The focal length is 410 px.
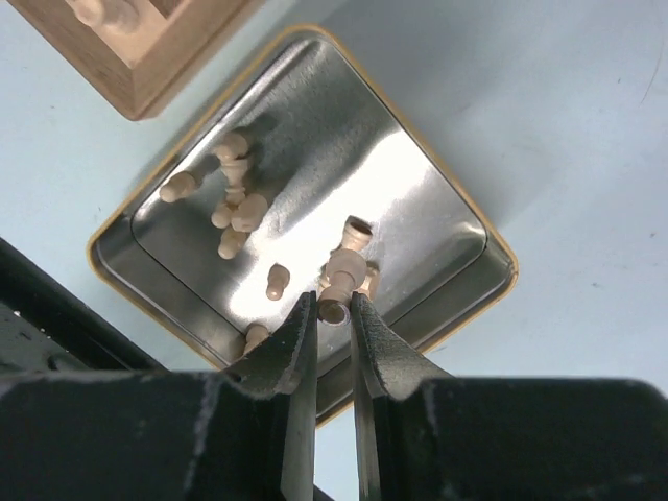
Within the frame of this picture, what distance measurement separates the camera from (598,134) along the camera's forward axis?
9.96 inches

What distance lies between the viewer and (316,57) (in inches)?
9.18

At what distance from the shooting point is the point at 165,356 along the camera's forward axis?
1.050 ft

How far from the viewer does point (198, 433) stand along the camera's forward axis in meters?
0.033

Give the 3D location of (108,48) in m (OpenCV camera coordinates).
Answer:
(-0.122, -0.108, 0.213)

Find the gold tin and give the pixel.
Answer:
(475, 224)

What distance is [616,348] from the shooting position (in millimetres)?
314

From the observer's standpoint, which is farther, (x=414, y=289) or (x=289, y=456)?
(x=414, y=289)

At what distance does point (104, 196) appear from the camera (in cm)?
26.8

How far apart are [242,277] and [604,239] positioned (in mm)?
253

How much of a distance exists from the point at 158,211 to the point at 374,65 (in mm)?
165

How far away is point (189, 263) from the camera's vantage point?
0.282 m

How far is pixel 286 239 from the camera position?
0.907 feet

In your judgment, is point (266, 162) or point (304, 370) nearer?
point (304, 370)

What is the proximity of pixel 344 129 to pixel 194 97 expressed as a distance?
93mm

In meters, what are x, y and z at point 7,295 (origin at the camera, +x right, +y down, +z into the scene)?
(-0.244, 0.032, 0.298)

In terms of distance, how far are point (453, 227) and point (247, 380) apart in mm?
224
